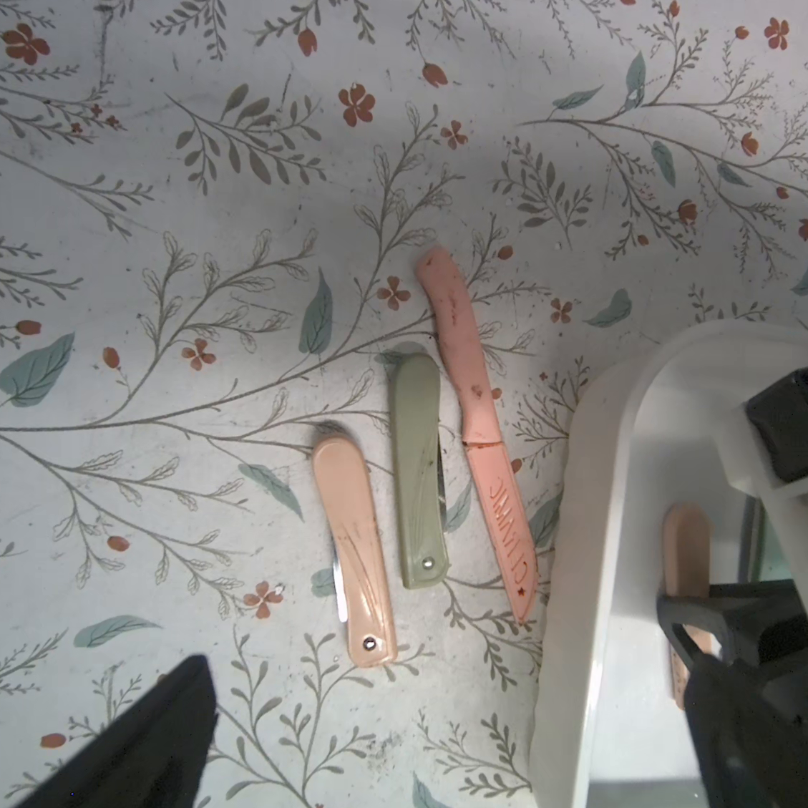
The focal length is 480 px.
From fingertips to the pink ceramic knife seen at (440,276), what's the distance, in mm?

162

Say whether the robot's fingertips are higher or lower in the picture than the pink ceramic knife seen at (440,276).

lower

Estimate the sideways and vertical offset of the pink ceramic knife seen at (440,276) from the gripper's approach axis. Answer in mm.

3 left and 38 up

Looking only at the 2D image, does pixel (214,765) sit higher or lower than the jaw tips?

lower

